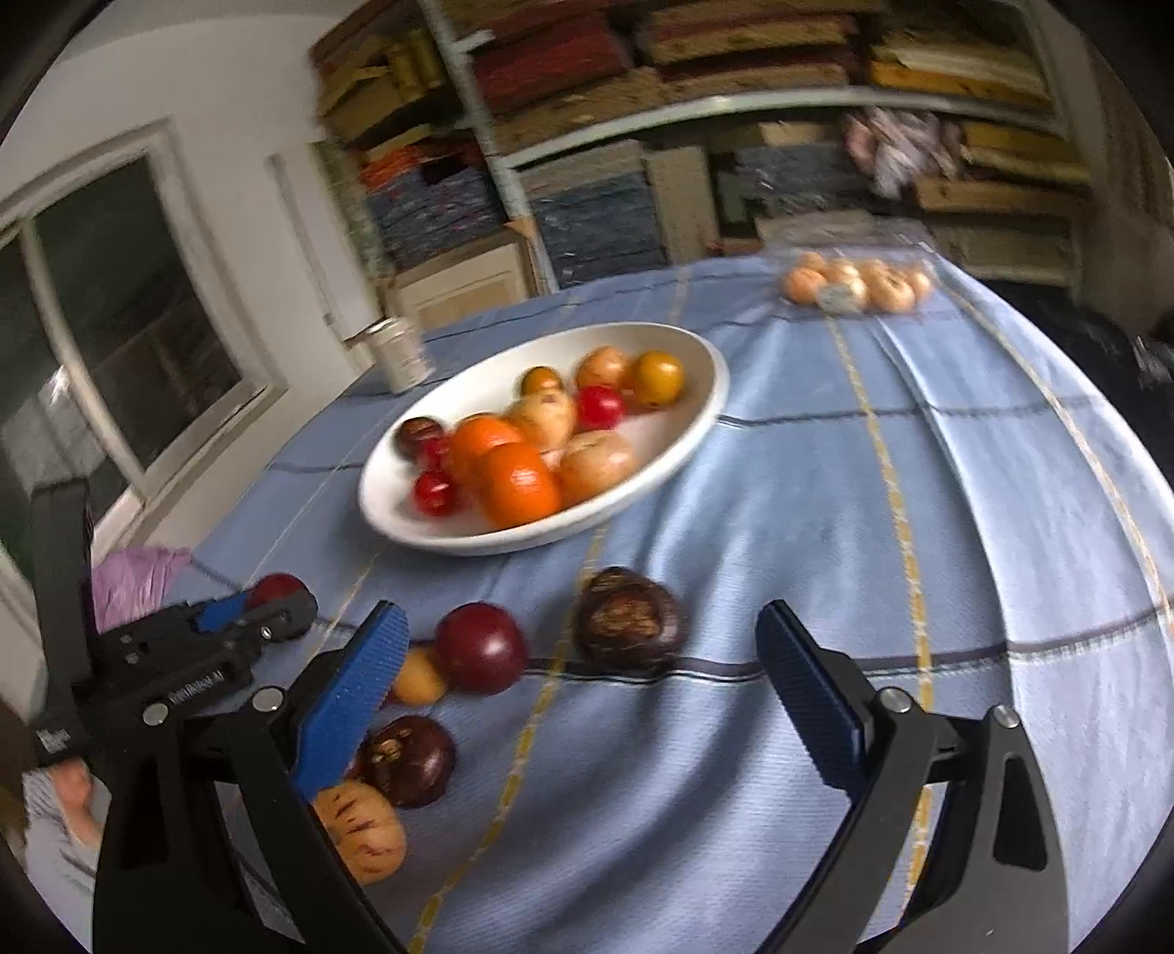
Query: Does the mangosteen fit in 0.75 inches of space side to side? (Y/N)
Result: N
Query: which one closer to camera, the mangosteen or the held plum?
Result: the mangosteen
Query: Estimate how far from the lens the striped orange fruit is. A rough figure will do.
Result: 4 inches
